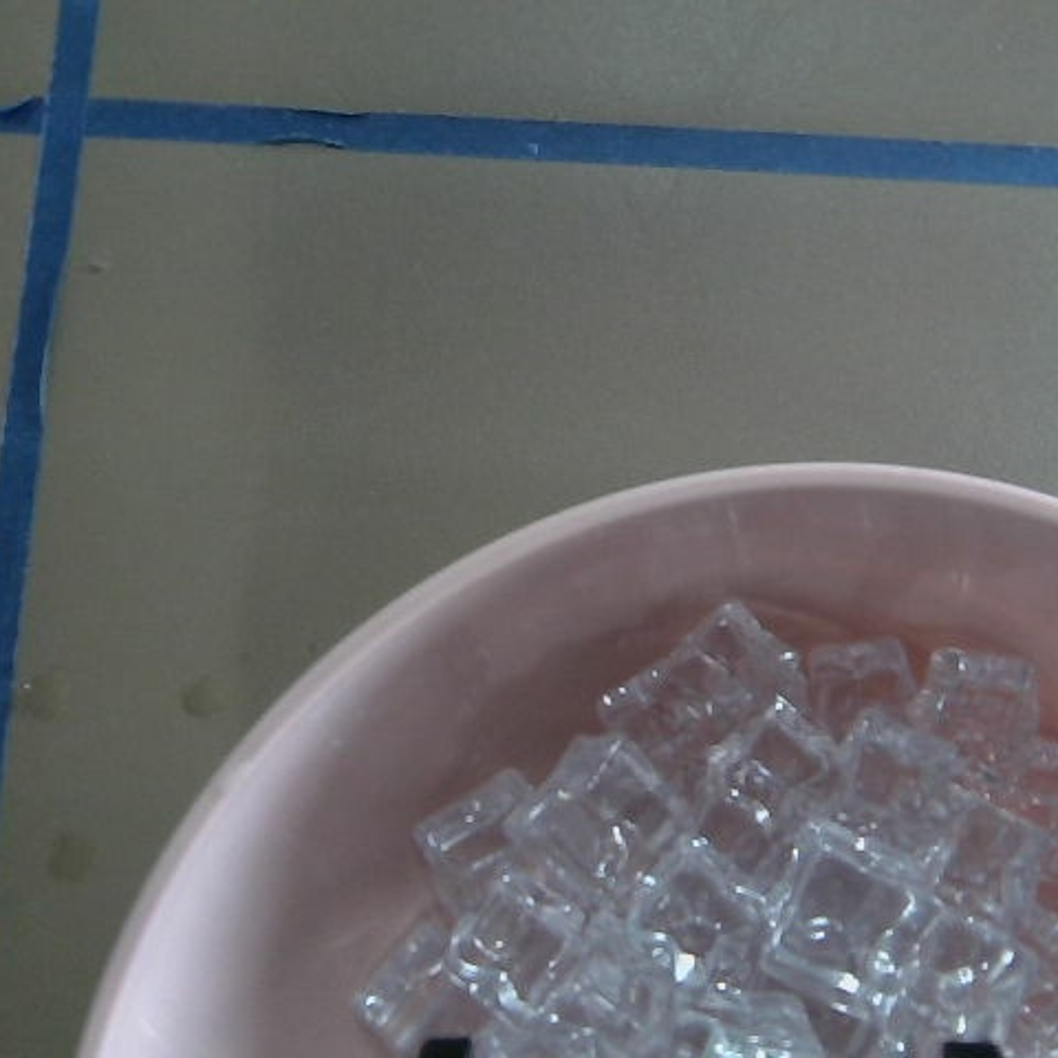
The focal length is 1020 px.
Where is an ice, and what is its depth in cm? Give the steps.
Location: (854, 677)
Edge pixels: (810, 695), (912, 682)
Apparent size = √((912 − 810)² + (695 − 682)²) = 103 px
True size ≈ 2.0 cm
Depth = focal length × true size / apparent size = 1020 × 2.0 / 103 = 19.8 cm
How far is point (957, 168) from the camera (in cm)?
24.9
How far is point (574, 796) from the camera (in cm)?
19.0
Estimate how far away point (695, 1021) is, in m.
0.176
